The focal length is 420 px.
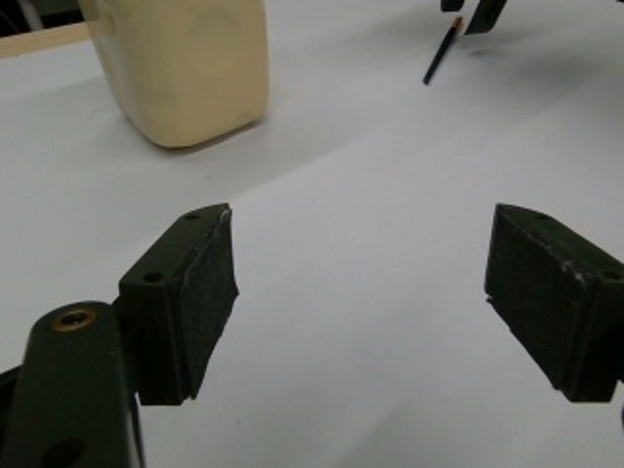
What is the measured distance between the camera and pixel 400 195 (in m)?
0.239

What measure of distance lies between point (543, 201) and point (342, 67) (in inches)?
7.73

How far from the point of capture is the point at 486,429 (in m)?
0.151

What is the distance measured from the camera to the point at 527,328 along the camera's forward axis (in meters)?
0.088

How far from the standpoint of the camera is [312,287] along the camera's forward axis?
195 mm

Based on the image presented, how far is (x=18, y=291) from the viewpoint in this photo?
192 mm

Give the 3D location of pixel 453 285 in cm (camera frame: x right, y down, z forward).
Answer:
(6.7, 2.4, 19.6)

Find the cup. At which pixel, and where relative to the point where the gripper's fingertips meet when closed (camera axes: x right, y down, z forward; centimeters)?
(186,63), offset (-8.1, -9.1, 11.2)

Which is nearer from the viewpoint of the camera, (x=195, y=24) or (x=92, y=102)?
(x=195, y=24)

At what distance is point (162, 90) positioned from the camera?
8.96 inches

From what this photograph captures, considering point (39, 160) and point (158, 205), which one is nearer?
point (158, 205)

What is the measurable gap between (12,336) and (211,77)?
0.512ft

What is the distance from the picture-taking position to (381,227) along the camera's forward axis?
8.73 inches

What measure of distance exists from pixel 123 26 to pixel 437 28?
31.8 centimetres

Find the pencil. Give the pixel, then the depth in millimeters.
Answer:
(435, 61), 358 millimeters

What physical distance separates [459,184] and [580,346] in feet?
0.609

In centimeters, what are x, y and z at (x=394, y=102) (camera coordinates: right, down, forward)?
(6.2, -9.8, 31.3)

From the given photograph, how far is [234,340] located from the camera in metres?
0.176

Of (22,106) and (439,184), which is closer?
(439,184)
